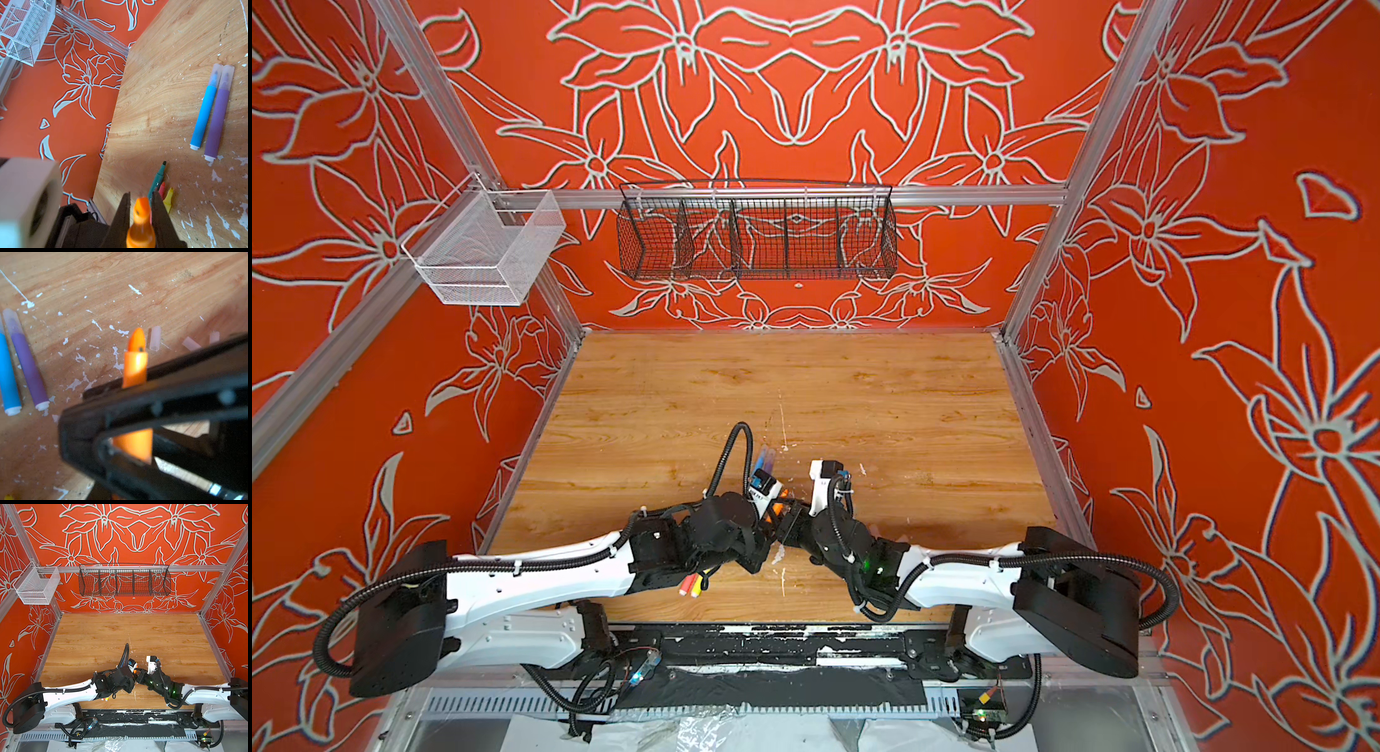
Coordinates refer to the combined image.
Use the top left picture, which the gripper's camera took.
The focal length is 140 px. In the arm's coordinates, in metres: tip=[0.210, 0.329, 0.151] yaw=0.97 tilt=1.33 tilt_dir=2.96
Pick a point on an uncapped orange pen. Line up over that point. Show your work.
Uncapped orange pen: pixel (141, 223)
Going straight down, the gripper lands at: (245, 208)
Error right in the image ≈ 0.007 m (measured in the arm's xy plane; from this camera angle, the point appears left of the landing spot)
Error up in the image ≈ -0.012 m
Image right, in the arm's axes = (cos(yaw), sin(yaw)) = (cos(0.97), sin(0.97)) = (0.565, 0.825)
Image up, in the arm's axes = (-sin(yaw), cos(yaw)) = (-0.825, 0.565)
Move = error right × image right + error up × image up = 0.007 × (0.565, 0.825) + (-0.012) × (-0.825, 0.565) = (0.014, -0.001) m
Goal = tip + move = (0.210, 0.329) + (0.014, -0.001) = (0.224, 0.328) m
Distance to move = √(0.014² + (-0.001)²) = 0.014 m
Lined up before the move (within 0.02 m)? 0.014 < 0.02, so yes
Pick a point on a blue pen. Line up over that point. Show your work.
Blue pen: pixel (204, 116)
Going straight down, the gripper lands at: (245, 208)
Error right in the image ≈ -0.006 m
Error up in the image ≈ 0.117 m
Image right, in the arm's axes = (cos(yaw), sin(yaw)) = (cos(0.97), sin(0.97)) = (0.565, 0.825)
Image up, in the arm's axes = (-sin(yaw), cos(yaw)) = (-0.825, 0.565)
Move = error right × image right + error up × image up = -0.006 × (0.565, 0.825) + 0.117 × (-0.825, 0.565) = (-0.100, 0.061) m
Goal = tip + move = (0.210, 0.329) + (-0.100, 0.061) = (0.110, 0.390) m
Distance to move = √((-0.100)² + 0.061²) = 0.117 m
Lined up before the move (within 0.02 m)? 0.117 ≥ 0.02, so no
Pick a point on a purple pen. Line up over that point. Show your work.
Purple pen: pixel (218, 122)
Going straight down, the gripper lands at: (245, 208)
Error right in the image ≈ 0.010 m (measured in the arm's xy plane; from this camera angle, the point appears left of the landing spot)
Error up in the image ≈ 0.097 m
Image right, in the arm's axes = (cos(yaw), sin(yaw)) = (cos(0.97), sin(0.97)) = (0.565, 0.825)
Image up, in the arm's axes = (-sin(yaw), cos(yaw)) = (-0.825, 0.565)
Move = error right × image right + error up × image up = 0.010 × (0.565, 0.825) + 0.097 × (-0.825, 0.565) = (-0.074, 0.063) m
Goal = tip + move = (0.210, 0.329) + (-0.074, 0.063) = (0.136, 0.392) m
Distance to move = √((-0.074)² + 0.063²) = 0.097 m
Lined up before the move (within 0.02 m)? 0.097 ≥ 0.02, so no
